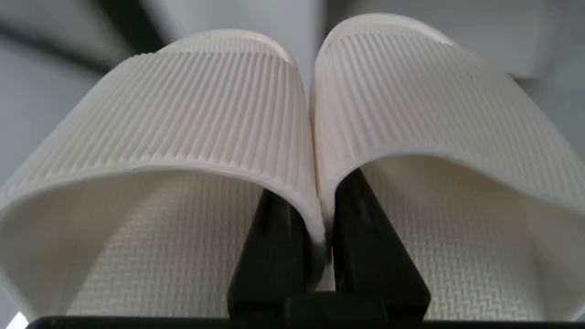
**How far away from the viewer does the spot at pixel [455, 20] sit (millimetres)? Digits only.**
386

